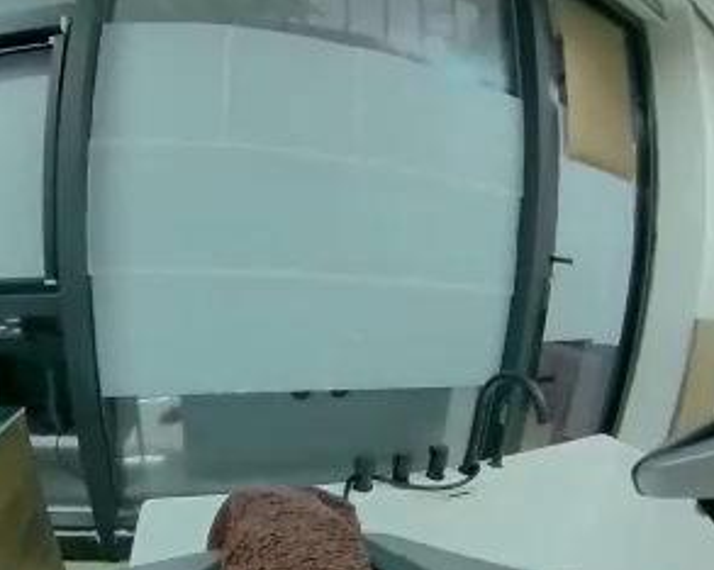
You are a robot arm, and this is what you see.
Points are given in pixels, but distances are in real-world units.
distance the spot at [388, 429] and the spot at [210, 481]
My estimate is 27.3 inches.
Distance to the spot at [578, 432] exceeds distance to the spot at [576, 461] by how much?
The gap is 30.9 inches.
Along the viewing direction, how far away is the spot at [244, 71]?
39.9 inches or so.
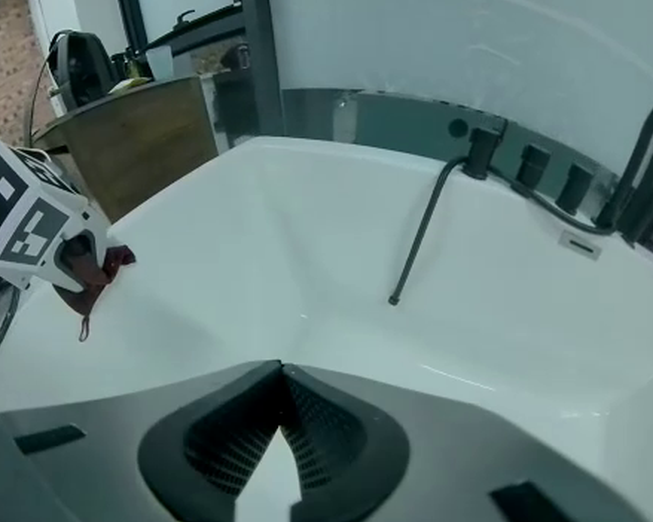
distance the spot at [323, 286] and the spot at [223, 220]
My estimate is 11.0 inches.
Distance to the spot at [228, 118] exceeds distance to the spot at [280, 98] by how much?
The gap is 5.1 inches.
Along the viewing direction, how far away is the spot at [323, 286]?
21.6 inches or so.
